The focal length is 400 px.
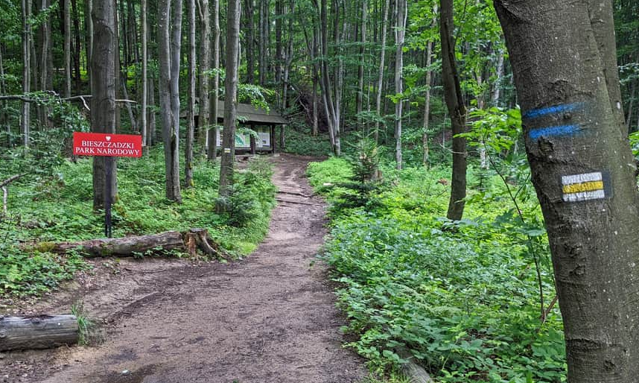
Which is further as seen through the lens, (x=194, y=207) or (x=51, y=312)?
(x=194, y=207)

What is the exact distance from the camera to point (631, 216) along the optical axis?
1.67 meters

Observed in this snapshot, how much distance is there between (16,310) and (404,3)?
70.3 ft

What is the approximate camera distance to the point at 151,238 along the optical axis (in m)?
7.75

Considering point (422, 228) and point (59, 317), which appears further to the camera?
point (422, 228)

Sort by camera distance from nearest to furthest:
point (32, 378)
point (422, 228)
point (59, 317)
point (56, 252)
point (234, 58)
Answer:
1. point (32, 378)
2. point (59, 317)
3. point (56, 252)
4. point (422, 228)
5. point (234, 58)

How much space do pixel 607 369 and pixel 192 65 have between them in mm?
16482

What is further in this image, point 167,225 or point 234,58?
point 234,58

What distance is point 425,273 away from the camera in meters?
5.52

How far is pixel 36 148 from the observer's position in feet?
22.6

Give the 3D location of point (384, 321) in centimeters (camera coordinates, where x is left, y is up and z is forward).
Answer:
(-65, -129, 399)

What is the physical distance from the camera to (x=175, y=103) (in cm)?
1124

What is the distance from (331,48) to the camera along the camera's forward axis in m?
32.5

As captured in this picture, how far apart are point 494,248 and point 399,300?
11.3 feet

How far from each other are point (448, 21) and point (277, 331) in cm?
610

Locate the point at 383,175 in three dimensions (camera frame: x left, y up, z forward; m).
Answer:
(-2.68, 0.66, 16.64)

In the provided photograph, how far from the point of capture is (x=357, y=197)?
1192cm

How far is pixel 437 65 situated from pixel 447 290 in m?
9.49

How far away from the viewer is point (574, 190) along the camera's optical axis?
163cm

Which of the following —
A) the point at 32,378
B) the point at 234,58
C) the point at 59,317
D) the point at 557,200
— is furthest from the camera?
the point at 234,58

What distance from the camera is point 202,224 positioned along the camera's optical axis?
9979mm

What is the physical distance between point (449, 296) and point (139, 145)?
6330mm

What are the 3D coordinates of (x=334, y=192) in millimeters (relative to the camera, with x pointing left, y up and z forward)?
(-596, -45, 15630)
